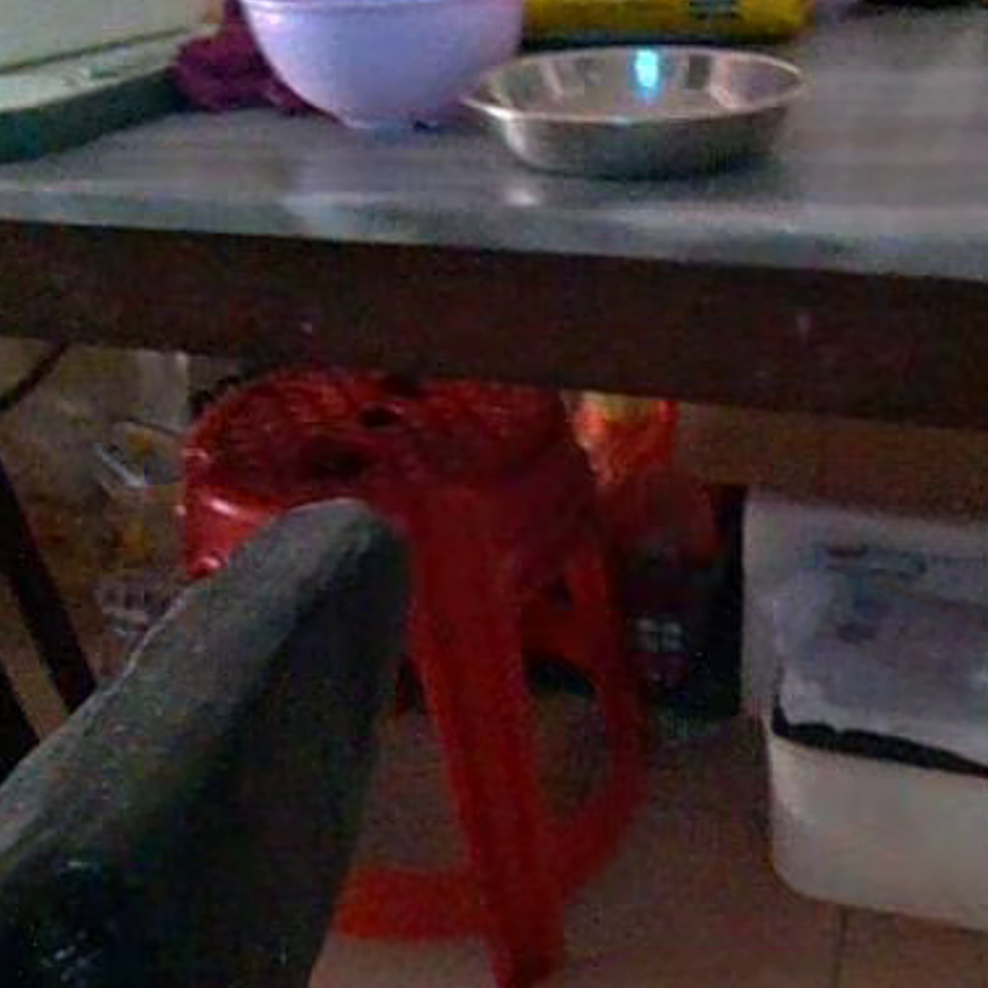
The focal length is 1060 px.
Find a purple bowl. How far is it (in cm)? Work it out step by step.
Location: (360, 61)
Endpoints: (262, 52), (516, 43)
Size in the image = sqrt((516 - 262)^2 + (52 - 43)^2) = 254 px
Physical size ≈ 12.5 cm
Depth = focal length * physical size / size in the image = 1060 * 12.5 / 254 = 52.2 cm
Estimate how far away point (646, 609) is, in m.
1.124
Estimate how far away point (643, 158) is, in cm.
44.1
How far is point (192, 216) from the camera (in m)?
0.462
